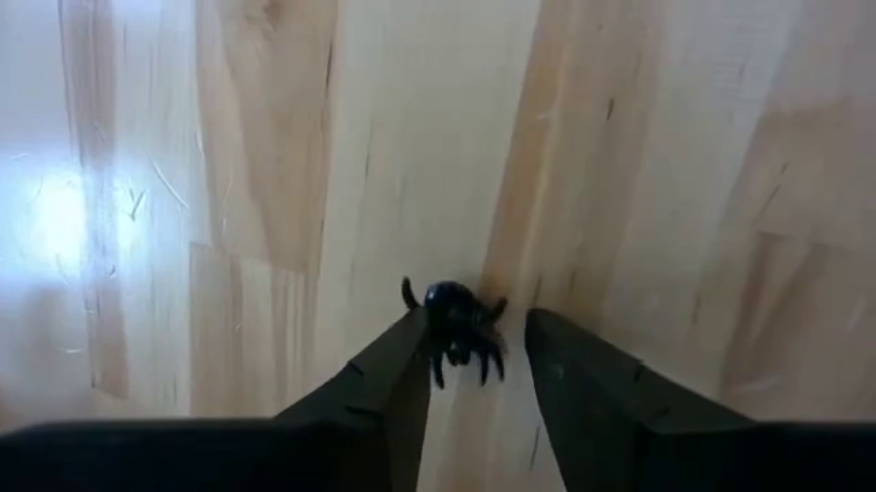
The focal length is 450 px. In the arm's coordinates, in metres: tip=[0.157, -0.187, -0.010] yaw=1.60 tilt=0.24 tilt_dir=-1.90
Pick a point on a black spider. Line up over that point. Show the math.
Black spider: at (460, 321)
Spot straight below the gripper: (482, 327)
Error right in the picture ≈ -0.005 m
Error up in the picture ≈ 0.003 m
Picture right, in the arm's axes = (cos(yaw), sin(yaw)) = (cos(1.60), sin(1.60)) = (-0.029, 1.000)
Picture up, in the arm's axes = (-sin(yaw), cos(yaw)) = (-1.000, -0.029)
Move = error right × picture right + error up × picture up = -0.005 × (-0.029, 1.000) + 0.003 × (-1.000, -0.029) = (-0.003, -0.005) m
Goal = tip + move = (0.157, -0.187) + (-0.003, -0.005) = (0.154, -0.192) m
Distance to move = √((-0.003)² + (-0.005)²) = 0.006 m
Lined up already (within 0.02 m)? 0.006 < 0.02, so yes
